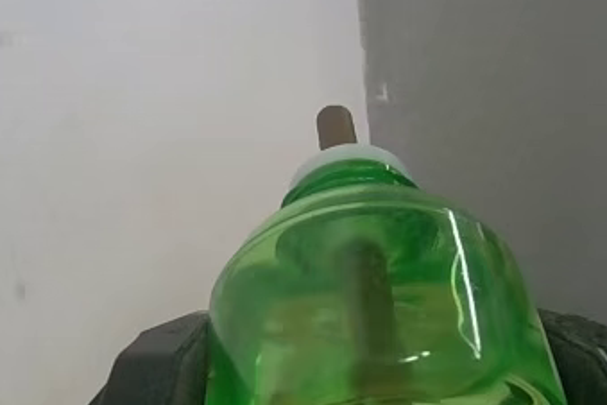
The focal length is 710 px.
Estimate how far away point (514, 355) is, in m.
0.076
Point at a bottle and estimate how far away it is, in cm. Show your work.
Position in the image: (384, 371)
Edges: (210, 345), (552, 360)
Size in the image = √((552 − 210)² + (360 − 345)²) = 342 px
Physical size ≈ 3.9 cm
Depth = focal length × physical size / size in the image = 710 × 3.9 / 342 = 8.1 cm
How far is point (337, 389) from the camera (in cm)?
7.5
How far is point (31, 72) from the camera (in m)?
0.231
